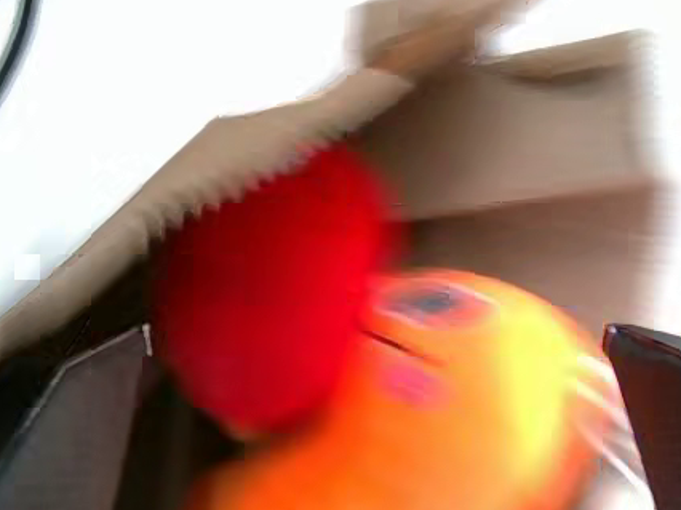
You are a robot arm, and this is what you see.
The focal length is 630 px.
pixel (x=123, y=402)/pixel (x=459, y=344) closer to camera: pixel (x=123, y=402)
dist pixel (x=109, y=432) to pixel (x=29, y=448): 0.021m
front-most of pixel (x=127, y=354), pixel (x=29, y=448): pixel (x=29, y=448)
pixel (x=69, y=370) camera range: 0.074m
